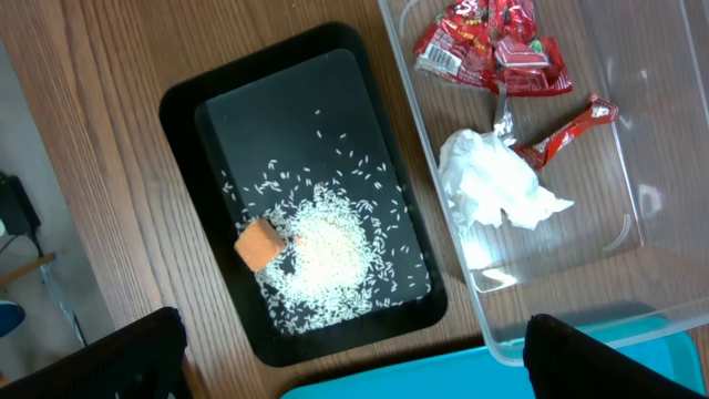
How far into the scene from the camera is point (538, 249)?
0.335 meters

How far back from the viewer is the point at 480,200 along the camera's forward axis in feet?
0.914

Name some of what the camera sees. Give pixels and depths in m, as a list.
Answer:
- white napkin (494, 182): 0.274 m
- black tray (277, 122): 0.337 m
- rice (327, 249): 0.350 m
- orange cube (258, 244): 0.333 m
- red wrapper (494, 44): 0.285 m

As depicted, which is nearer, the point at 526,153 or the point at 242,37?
the point at 526,153

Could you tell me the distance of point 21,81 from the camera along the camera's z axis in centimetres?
35.6

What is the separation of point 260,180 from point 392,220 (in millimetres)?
132

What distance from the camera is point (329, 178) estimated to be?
0.340m

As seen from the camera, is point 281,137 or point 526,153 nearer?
point 526,153

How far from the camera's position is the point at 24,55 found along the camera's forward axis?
0.352m

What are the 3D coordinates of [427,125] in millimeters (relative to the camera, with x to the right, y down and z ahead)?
(64, -68, 327)

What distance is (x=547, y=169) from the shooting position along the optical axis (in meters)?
0.323

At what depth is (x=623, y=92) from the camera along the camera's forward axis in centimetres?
30.9

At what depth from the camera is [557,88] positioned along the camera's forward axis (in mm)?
287

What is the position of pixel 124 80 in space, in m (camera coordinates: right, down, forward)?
(-0.225, -0.117, 0.346)

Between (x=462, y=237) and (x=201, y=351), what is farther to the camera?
(x=201, y=351)

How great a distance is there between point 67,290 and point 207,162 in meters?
1.350

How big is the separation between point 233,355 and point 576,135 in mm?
394

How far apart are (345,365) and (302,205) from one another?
171 mm
